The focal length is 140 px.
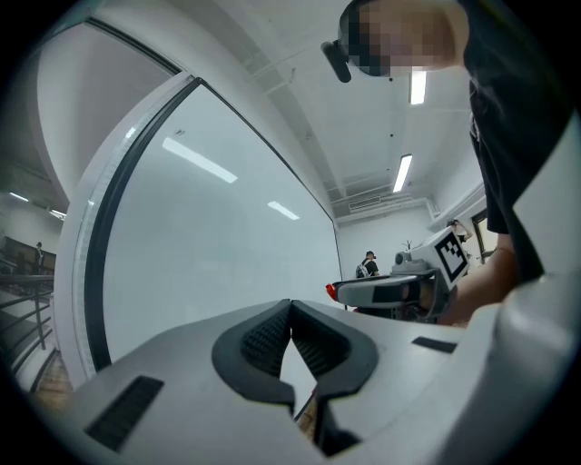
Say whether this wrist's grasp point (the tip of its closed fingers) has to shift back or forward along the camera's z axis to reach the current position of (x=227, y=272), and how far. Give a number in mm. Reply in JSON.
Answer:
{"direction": "forward", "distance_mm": 104}

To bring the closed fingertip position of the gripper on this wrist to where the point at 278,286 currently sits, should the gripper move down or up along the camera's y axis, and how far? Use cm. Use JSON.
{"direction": "down", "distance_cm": 8.2}

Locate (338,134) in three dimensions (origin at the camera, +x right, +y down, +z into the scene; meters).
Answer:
(0.859, -1.766, 2.094)

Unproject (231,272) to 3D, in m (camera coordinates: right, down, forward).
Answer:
(-0.102, 0.068, 0.220)

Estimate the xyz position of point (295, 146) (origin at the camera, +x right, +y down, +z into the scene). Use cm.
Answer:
(8.4, -146.7, 211.3)

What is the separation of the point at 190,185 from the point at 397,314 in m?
0.371

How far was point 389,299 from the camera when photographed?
13.0 cm

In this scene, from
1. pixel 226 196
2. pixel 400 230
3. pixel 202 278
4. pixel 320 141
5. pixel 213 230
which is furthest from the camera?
pixel 400 230

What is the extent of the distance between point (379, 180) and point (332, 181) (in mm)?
1304

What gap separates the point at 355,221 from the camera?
4.078m

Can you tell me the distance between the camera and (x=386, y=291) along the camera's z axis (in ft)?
0.431

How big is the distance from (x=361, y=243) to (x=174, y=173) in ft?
14.356

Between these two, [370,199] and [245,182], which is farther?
[370,199]

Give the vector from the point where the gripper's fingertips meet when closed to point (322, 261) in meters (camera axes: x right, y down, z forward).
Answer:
(0.164, 0.100, 0.604)

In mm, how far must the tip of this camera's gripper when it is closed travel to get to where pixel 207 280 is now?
149

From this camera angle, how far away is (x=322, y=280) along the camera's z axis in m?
0.654

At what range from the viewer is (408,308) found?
142mm

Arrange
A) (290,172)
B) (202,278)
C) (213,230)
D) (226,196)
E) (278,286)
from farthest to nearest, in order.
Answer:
1. (290,172)
2. (278,286)
3. (226,196)
4. (213,230)
5. (202,278)

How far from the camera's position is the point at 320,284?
2.026 feet

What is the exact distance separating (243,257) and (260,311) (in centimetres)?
18.3

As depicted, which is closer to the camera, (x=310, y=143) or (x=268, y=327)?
(x=268, y=327)

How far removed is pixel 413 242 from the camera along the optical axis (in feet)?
10.476

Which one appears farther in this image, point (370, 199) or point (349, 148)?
point (370, 199)

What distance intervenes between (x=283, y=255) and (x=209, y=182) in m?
0.263

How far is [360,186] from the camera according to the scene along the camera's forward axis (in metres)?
3.447

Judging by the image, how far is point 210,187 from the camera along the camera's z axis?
215 mm

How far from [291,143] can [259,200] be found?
2126 mm
